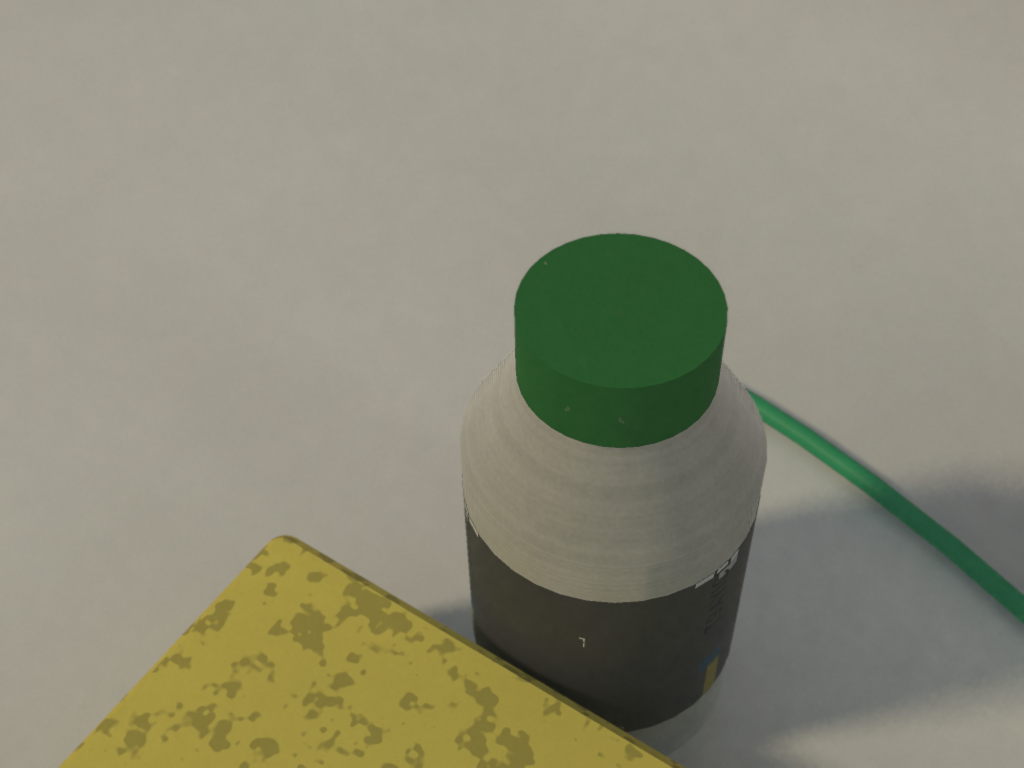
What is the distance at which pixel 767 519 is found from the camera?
29.2cm

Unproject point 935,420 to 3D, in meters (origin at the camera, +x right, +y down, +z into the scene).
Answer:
(0.092, 0.008, 0.309)

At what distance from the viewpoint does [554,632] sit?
0.223 meters

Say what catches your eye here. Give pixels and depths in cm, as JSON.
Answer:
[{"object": "bottle", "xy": [614, 486], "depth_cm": 20.2}]

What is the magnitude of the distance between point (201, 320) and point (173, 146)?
65 mm

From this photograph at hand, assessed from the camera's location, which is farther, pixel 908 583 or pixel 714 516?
pixel 908 583

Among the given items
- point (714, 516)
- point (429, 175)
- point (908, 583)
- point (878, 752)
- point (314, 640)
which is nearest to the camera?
point (714, 516)

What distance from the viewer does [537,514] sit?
0.678ft

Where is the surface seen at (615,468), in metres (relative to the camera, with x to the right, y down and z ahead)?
(0.015, 0.012, 0.201)

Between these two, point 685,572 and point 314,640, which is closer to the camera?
point 685,572

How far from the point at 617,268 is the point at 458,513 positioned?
0.342ft

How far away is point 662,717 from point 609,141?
175 mm

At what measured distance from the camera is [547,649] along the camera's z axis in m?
0.229

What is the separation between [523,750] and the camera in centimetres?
22.1

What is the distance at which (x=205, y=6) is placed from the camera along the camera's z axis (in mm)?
414

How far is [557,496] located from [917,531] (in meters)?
0.113

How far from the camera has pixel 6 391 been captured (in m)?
0.319

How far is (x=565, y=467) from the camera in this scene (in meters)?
0.203
